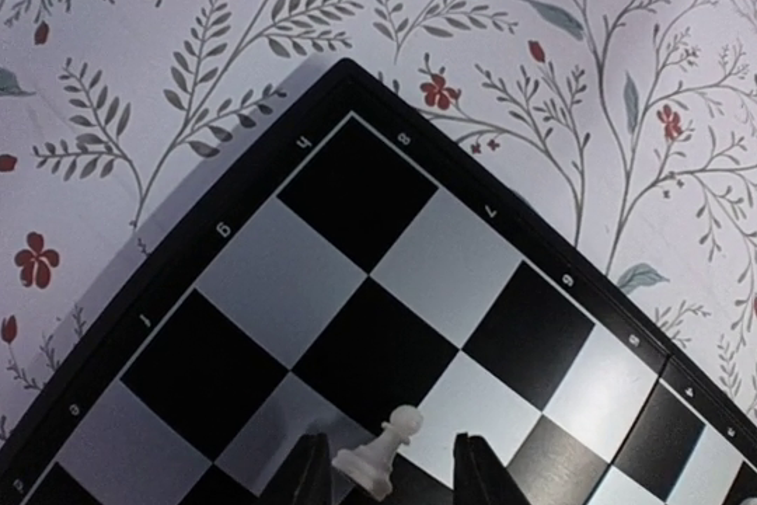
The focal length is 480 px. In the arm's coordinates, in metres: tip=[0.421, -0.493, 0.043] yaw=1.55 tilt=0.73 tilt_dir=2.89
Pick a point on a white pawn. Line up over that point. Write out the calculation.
White pawn: pixel (365, 465)
Going straight down, the gripper lands at: (382, 444)
Error right in the picture ≈ -0.005 m
Error up in the picture ≈ -0.005 m
Picture right, in the arm's axes = (cos(yaw), sin(yaw)) = (cos(1.55), sin(1.55)) = (0.021, 1.000)
Picture up, in the arm's axes = (-sin(yaw), cos(yaw)) = (-1.000, 0.021)
Move = error right × picture right + error up × picture up = -0.005 × (0.021, 1.000) + (-0.005) × (-1.000, 0.021) = (0.005, -0.005) m
New position = tip + move = (0.421, -0.493) + (0.005, -0.005) = (0.426, -0.498) m
Length of the move = √(0.005² + (-0.005)²) = 0.007 m
Lined up before moving (within 0.02 m)? 0.007 < 0.02, so yes
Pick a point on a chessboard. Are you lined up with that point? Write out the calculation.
Chessboard: pixel (356, 275)
Going straight down, the gripper lands at: (382, 444)
Error right in the picture ≈ -0.006 m
Error up in the picture ≈ 0.042 m
Picture right, in the arm's axes = (cos(yaw), sin(yaw)) = (cos(1.55), sin(1.55)) = (0.021, 1.000)
Picture up, in the arm's axes = (-sin(yaw), cos(yaw)) = (-1.000, 0.021)
Move = error right × picture right + error up × picture up = -0.006 × (0.021, 1.000) + 0.042 × (-1.000, 0.021) = (-0.042, -0.005) m
New position = tip + move = (0.421, -0.493) + (-0.042, -0.005) = (0.379, -0.498) m
Length of the move = √((-0.042)² + (-0.005)²) = 0.042 m
Lined up (within 0.02 m)? 0.042 ≥ 0.02, so no
